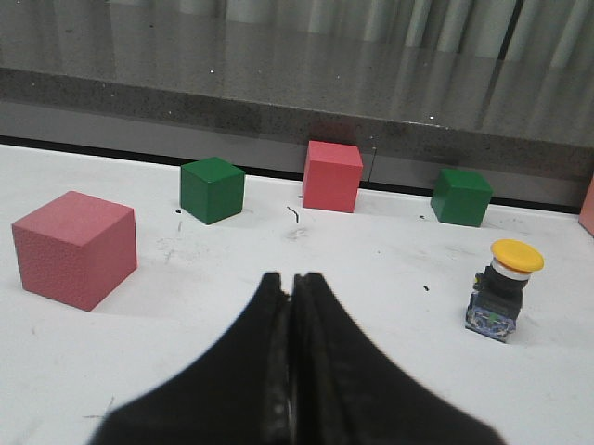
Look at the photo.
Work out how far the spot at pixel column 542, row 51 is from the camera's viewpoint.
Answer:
It's about 113.9 centimeters away.
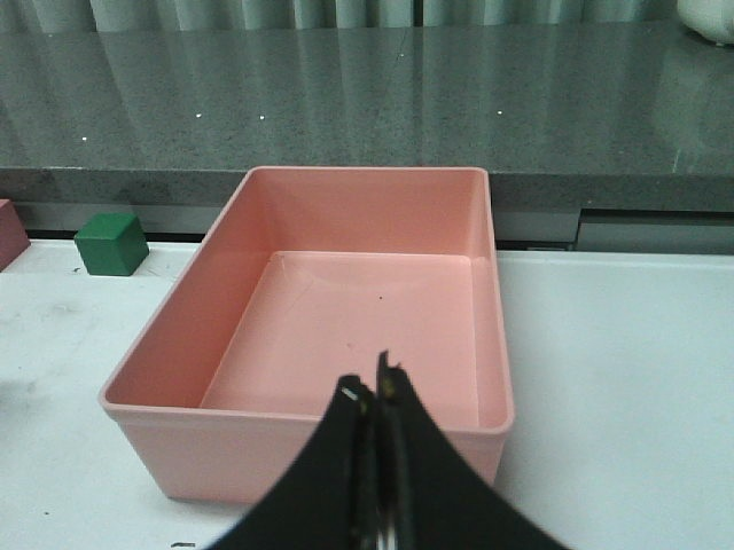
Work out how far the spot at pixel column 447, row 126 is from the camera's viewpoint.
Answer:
It's about 67.0 centimeters away.
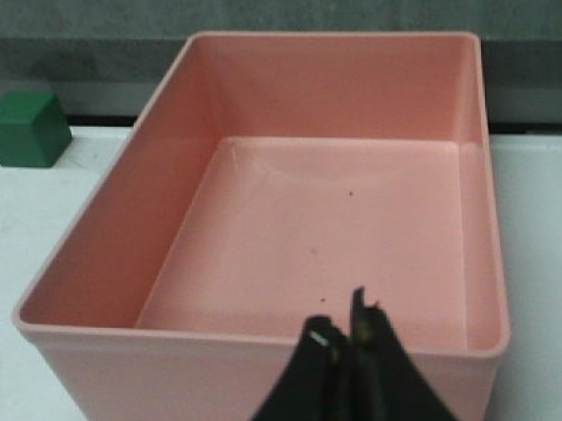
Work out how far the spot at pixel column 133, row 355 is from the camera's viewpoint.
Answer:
It's about 33.4 centimeters away.
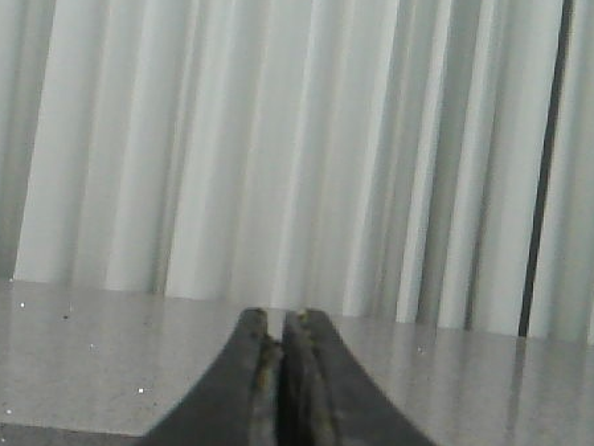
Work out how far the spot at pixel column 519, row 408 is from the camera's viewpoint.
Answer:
It's about 78.5 centimeters away.
